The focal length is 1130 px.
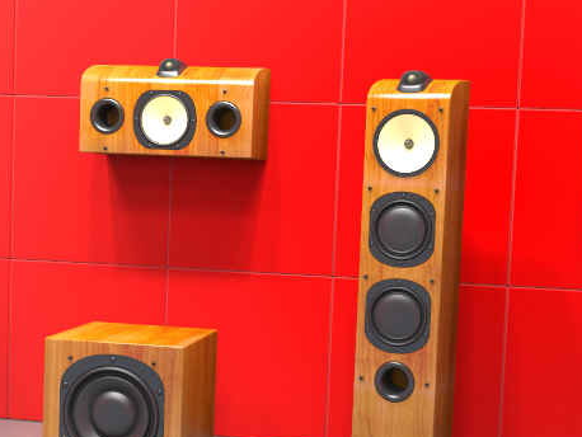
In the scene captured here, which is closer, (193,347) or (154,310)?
(193,347)

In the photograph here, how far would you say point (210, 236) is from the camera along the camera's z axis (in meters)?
3.34

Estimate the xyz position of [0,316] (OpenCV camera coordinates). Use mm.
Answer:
(-898, 305, 3460)

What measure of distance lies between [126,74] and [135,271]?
1.99ft

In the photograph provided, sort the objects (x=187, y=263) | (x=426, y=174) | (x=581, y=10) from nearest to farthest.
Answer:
(x=426, y=174)
(x=581, y=10)
(x=187, y=263)

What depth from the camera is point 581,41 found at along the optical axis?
124 inches

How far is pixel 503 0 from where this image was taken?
125 inches

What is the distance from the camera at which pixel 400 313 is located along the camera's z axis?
2.71 meters

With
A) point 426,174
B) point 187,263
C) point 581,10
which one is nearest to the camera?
point 426,174

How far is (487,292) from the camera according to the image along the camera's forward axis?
3203mm

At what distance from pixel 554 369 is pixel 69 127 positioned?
1.59 metres

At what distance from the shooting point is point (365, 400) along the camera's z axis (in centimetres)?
275

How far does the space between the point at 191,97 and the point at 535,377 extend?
49.1 inches

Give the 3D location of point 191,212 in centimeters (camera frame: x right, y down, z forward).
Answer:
(-30, -2, 335)

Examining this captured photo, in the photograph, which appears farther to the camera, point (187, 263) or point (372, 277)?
point (187, 263)

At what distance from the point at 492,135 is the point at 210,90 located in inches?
31.5

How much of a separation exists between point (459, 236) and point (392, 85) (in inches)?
16.6

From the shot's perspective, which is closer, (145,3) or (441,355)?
(441,355)

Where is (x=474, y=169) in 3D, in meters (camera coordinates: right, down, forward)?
(0.52, -0.14, 3.20)

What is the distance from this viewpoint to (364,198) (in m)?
2.75

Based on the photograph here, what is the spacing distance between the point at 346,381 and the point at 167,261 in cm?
64

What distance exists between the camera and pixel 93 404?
278 cm

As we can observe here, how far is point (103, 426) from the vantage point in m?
2.76
